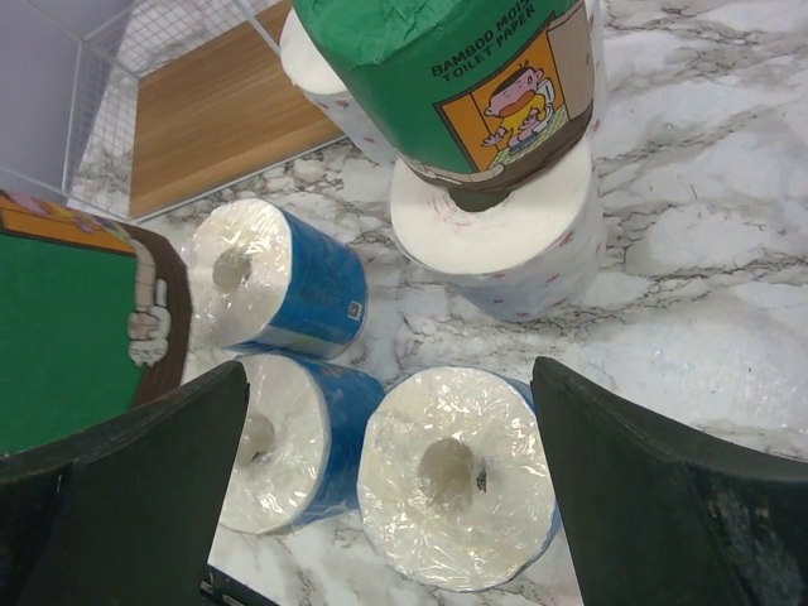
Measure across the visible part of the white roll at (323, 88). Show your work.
Physical size ~ 12.1 cm
Endpoints: (282, 32), (377, 161)
Apparent size = sqrt((377 - 282)**2 + (161 - 32)**2) = 160 px
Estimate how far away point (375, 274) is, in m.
0.42
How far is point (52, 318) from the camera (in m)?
0.19
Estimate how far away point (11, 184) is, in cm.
63.0
